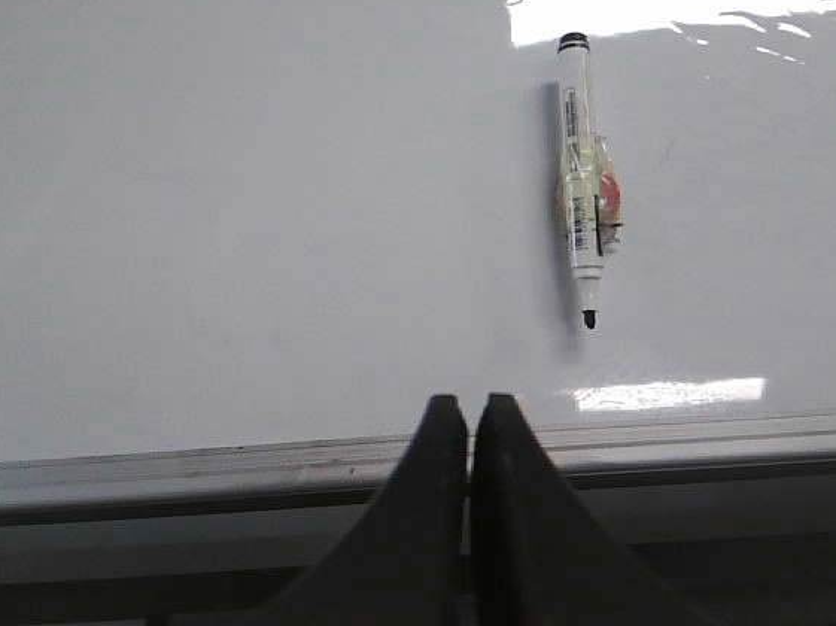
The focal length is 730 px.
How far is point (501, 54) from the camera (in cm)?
36.7
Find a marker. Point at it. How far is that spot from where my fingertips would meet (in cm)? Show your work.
Where the fingertips would meet: pixel (469, 447), depth ≈ 11.6 cm
Marker: pixel (587, 179), depth ≈ 32.4 cm
Ahead = object depth - fingertip depth = 32.4 - 11.6 = 20.8 cm
Right of the fingertips ≈ 5.2 cm
Down from the fingertips ≈ -5.9 cm
Distance = sqrt(ahead^2 + right^2 + down^2) = sqrt(20.8^2 + 5.2^2 + (-5.9)^2) = 22.2 cm
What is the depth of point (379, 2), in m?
0.372
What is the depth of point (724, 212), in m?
0.346
